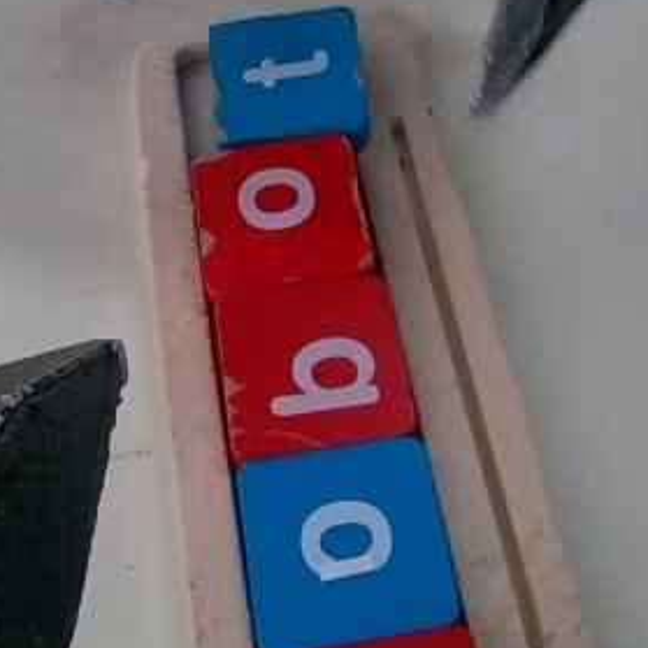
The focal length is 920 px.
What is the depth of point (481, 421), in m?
0.159
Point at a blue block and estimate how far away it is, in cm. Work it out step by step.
Pixel: (344, 533)
Endpoints: (246, 564), (442, 526)
Size in pixels = sqrt((442 - 246)^2 + (564 - 526)^2) = 200 px
Actual size ≈ 3.1 cm
Distance = focal length * actual size / size in pixels = 920 * 3.1 / 200 = 14.3 cm
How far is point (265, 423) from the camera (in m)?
0.151
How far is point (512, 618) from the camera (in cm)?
14.5
